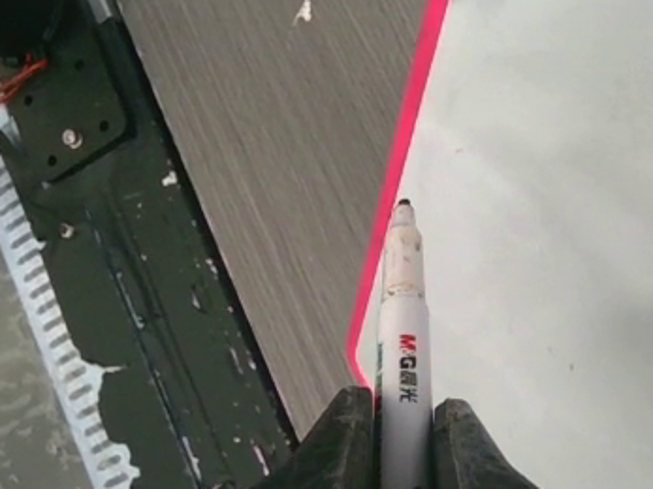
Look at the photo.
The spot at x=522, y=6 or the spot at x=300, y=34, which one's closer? the spot at x=522, y=6
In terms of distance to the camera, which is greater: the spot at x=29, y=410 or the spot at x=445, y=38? the spot at x=29, y=410
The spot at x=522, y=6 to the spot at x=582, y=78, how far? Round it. 2 cm
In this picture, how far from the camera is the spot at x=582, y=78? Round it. 18 cm
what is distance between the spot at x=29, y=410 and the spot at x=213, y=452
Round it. 13 cm
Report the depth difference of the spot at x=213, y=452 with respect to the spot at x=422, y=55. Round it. 22 cm
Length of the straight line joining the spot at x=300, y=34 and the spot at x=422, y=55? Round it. 23 cm
